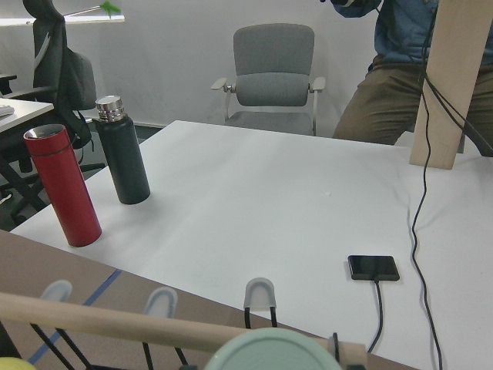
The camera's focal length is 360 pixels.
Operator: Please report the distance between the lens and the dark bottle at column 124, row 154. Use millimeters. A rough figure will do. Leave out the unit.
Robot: 733
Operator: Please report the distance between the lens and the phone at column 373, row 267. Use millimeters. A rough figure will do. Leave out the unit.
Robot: 578
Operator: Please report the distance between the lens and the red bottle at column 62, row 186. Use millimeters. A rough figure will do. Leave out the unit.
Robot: 614
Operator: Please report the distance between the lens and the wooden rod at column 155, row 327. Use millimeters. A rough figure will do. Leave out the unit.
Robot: 204
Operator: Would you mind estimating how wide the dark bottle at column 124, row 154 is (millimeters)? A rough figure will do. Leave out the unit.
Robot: 67
